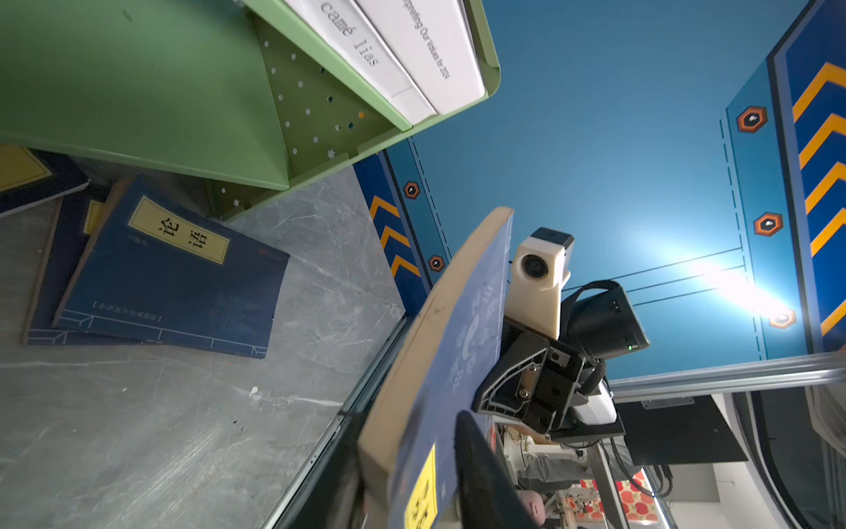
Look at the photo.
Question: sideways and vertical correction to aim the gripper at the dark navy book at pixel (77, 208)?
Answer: Move 28 cm to the left and 1 cm up.

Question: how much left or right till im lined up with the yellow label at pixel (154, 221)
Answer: Should be 25 cm to the left.

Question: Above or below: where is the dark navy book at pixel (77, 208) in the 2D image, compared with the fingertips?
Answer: In the 2D image, the dark navy book at pixel (77, 208) is above the fingertips.

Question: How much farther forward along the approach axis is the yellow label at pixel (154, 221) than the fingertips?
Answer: Roughly 21 cm.

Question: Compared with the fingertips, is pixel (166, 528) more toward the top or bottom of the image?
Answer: Pixel (166, 528) is closer to the bottom edge than the fingertips.

